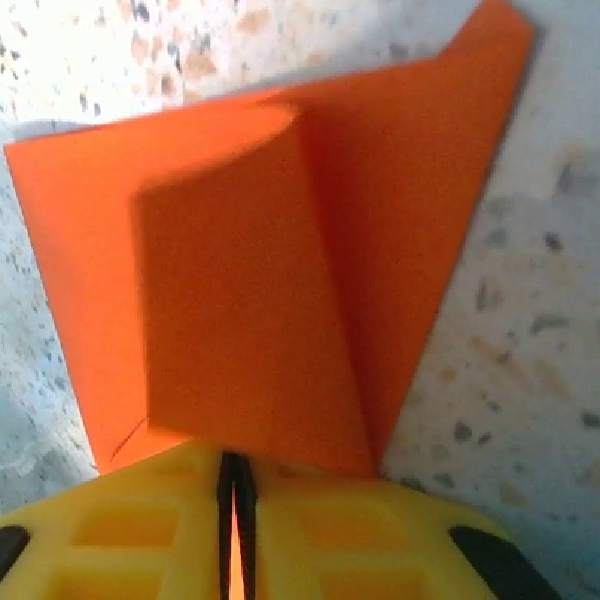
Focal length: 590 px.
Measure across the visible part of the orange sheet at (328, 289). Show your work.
True size ≈ 4.7 cm
Endpoints: (266, 92), (380, 455)
Size in pixels = √((380 − 266)² + (455 − 92)²) = 380 px
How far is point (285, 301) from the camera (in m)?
0.06
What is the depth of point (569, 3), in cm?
4.5
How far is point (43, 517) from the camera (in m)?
0.06
